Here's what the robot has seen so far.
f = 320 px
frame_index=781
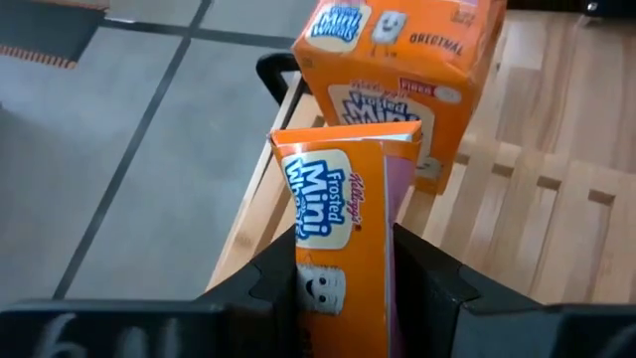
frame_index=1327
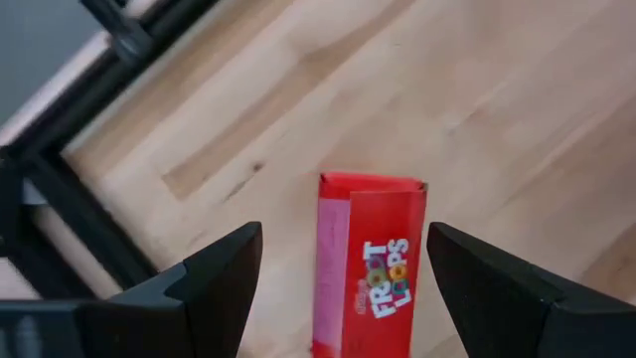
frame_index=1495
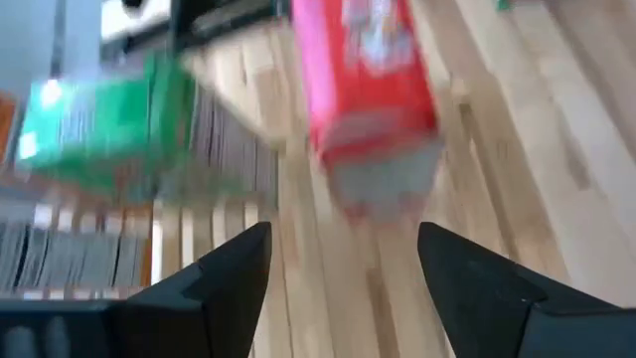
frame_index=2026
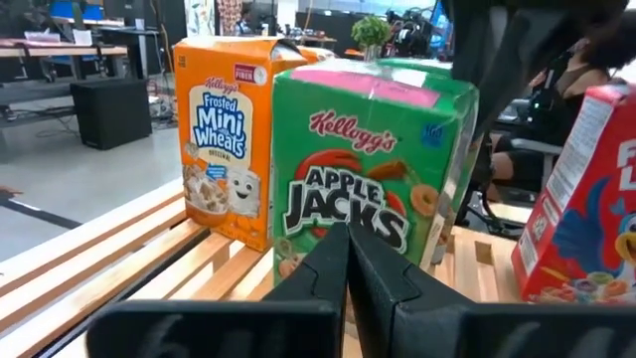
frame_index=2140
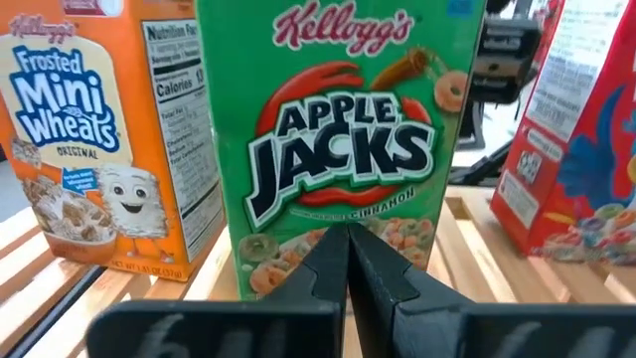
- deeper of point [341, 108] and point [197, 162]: point [197, 162]
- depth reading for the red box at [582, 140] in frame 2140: 0.129m
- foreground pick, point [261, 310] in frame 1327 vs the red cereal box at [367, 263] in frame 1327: the red cereal box at [367, 263] in frame 1327
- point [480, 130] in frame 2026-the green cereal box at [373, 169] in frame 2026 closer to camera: the green cereal box at [373, 169] in frame 2026
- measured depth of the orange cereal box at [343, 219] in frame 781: 0.070m
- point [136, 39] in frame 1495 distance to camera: 0.537m
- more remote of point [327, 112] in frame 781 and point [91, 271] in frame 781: point [91, 271] in frame 781
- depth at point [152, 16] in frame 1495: 0.538m
